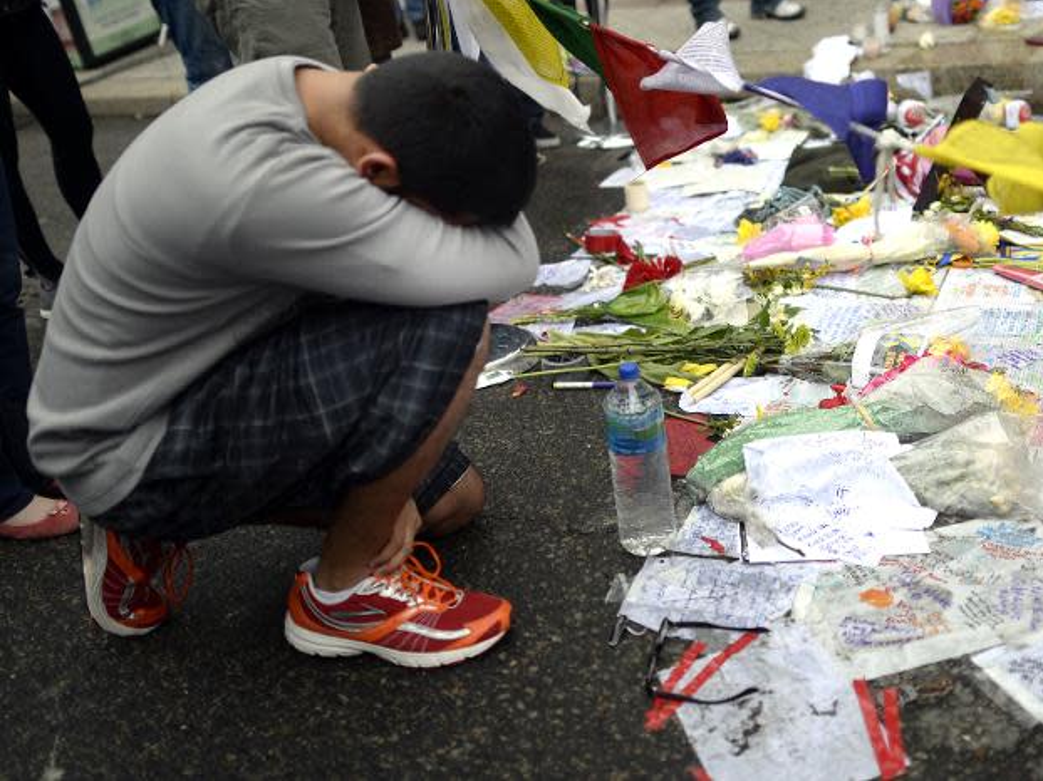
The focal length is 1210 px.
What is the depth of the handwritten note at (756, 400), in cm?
298.6
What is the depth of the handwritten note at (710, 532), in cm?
244.5
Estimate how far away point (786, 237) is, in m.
3.76
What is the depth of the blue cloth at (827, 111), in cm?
273.0
